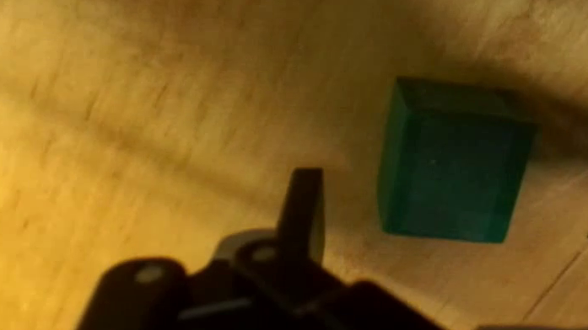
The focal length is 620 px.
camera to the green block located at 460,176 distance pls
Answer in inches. 6.0 in.
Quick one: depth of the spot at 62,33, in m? 0.169 m.
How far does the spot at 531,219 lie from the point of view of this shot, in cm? 18.3 cm.
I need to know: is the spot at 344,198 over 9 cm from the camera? Yes.
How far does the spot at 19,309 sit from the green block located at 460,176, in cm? 14.3 cm.
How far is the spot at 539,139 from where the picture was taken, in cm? 17.2 cm.
